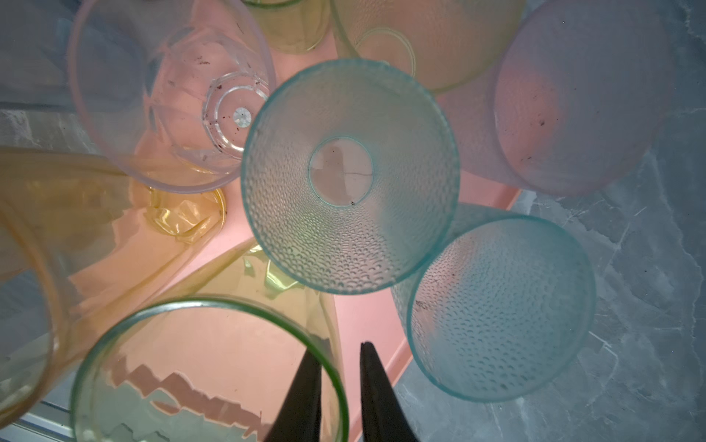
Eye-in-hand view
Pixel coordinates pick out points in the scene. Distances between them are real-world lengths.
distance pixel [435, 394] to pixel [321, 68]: 29.1 centimeters
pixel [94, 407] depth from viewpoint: 7.8 centimeters
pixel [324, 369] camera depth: 8.1 centimeters
